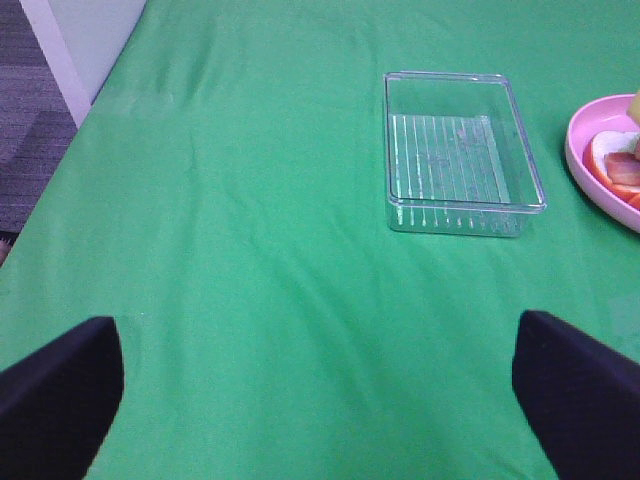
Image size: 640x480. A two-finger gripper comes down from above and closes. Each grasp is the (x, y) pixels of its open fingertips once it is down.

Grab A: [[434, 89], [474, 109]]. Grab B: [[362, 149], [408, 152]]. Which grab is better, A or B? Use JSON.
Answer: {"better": "B", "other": "slips"}

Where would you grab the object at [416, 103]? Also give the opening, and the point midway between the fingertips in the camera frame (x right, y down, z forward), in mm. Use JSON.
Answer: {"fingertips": [[488, 147], [528, 134]], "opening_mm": 50, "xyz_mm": [196, -79, 510]}

